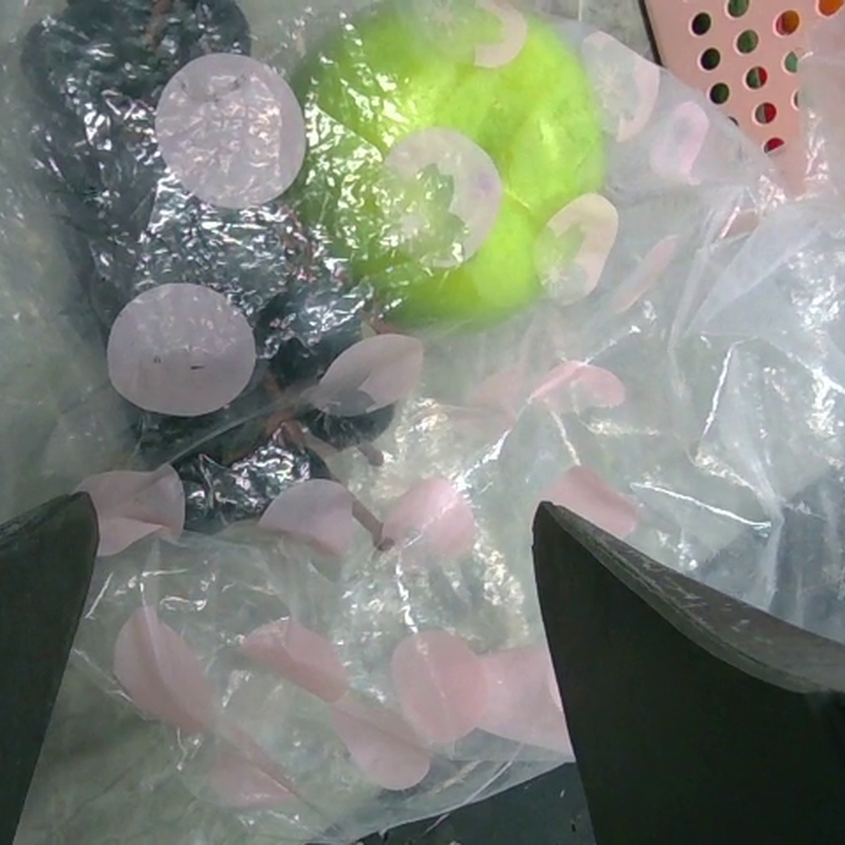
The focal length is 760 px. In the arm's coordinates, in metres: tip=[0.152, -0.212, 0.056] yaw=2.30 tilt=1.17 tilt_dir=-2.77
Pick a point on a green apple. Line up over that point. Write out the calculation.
Green apple: at (404, 80)
Where the gripper would land: (195, 520)
Offset right in the picture: about 0.014 m
Offset up in the picture: about 0.094 m
Picture right, in the arm's axes = (cos(yaw), sin(yaw)) = (cos(2.30), sin(2.30)) = (-0.666, 0.746)
Picture up, in the arm's axes = (-sin(yaw), cos(yaw)) = (-0.746, -0.666)
Move = offset right * picture right + offset up * picture up = 0.014 * (-0.666, 0.746) + 0.094 * (-0.746, -0.666) = (-0.079, -0.052) m
Target = tip + move = (0.152, -0.212) + (-0.079, -0.052) = (0.073, -0.264) m
Length of the move = sqrt((-0.079)^2 + (-0.052)^2) = 0.095 m
Lined up to begin with (within 0.02 m)? 0.095 >= 0.02, so no
